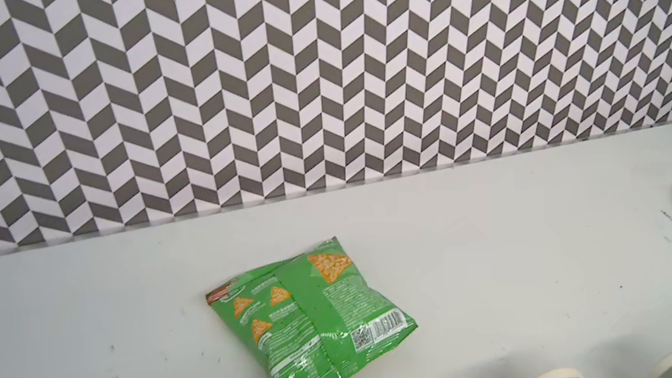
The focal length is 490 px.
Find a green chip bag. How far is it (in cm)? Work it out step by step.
Pixel: (303, 309)
Edge pixels: (281, 261), (348, 376)
Span in pixels = √((348 − 281)² + (376 − 261)²) = 133 px
Actual span ≈ 11.1 cm
Distance = focal length × actual span ÷ span in pixels = 490 × 11.1 ÷ 133 = 40.9 cm
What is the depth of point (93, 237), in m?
0.507
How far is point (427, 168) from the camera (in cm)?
65.3
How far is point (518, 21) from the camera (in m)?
0.584
